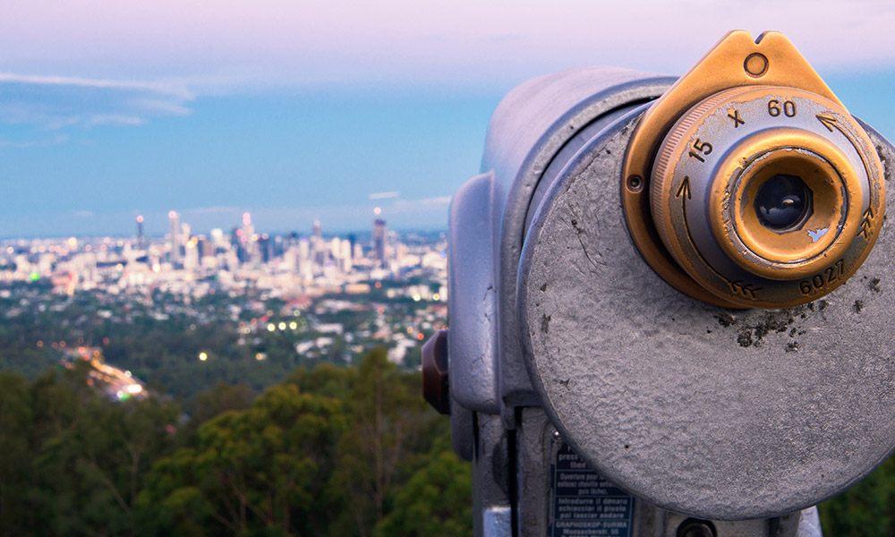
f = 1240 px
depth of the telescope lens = 397 millimetres.
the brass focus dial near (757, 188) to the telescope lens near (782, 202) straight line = 9 millimetres.
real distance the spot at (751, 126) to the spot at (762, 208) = 27 millimetres.
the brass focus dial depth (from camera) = 396 millimetres.
